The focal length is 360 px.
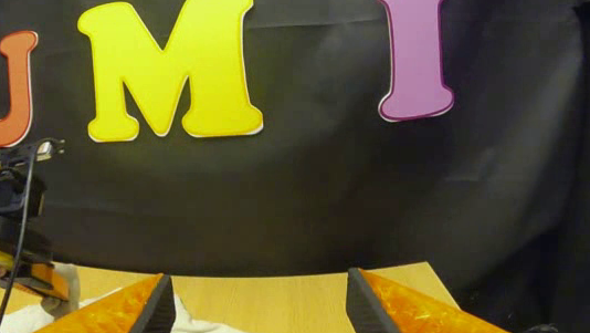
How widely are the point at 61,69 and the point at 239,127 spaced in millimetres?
418

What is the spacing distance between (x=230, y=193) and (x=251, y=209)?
0.059 metres

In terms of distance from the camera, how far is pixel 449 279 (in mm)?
816

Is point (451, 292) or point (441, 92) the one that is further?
point (451, 292)

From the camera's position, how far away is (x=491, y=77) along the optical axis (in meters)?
0.641

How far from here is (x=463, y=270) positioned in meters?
0.806

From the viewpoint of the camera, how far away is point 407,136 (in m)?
0.684

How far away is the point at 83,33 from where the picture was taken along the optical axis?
1.930 feet

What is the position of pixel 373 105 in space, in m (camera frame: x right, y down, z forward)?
(0.154, -0.129, 0.660)

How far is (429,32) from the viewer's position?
2.008ft

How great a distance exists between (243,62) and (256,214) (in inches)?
13.70

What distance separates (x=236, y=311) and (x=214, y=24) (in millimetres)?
625

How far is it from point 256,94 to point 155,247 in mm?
456

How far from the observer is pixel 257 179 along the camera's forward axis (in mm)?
702

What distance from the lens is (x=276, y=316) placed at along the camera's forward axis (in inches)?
24.28

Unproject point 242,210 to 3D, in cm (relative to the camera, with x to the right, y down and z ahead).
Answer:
(-10.7, 10.6, 72.6)

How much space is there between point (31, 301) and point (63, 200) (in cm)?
28.9

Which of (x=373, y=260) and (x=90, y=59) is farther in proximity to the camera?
(x=373, y=260)

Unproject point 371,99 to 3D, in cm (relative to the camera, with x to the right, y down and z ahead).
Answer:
(14.9, -14.3, 65.5)

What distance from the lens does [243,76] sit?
63.6 centimetres

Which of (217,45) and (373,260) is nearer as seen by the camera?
(217,45)
